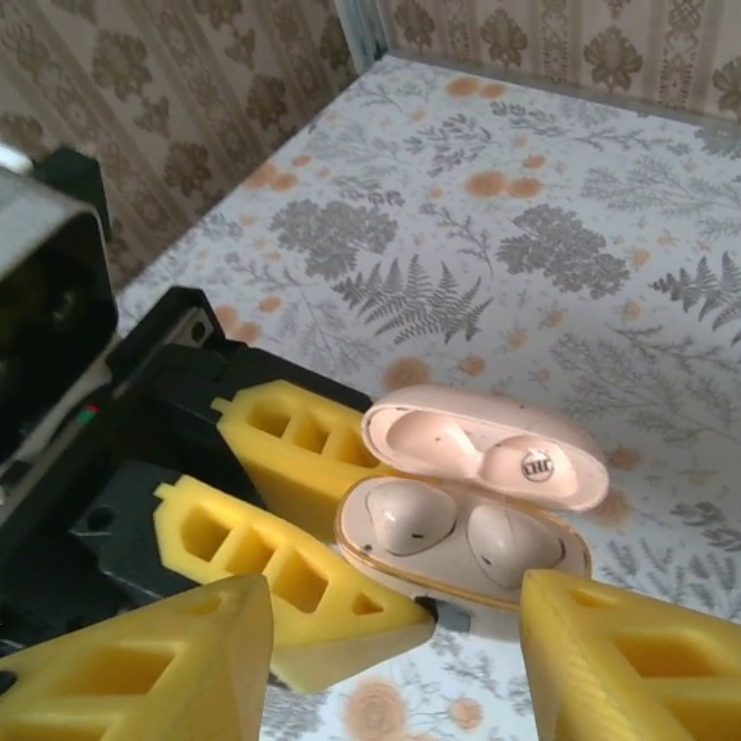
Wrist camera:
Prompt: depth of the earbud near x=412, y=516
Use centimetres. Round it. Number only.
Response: 12

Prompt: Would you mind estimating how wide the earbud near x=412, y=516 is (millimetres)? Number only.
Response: 17

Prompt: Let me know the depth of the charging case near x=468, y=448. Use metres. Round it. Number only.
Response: 0.13

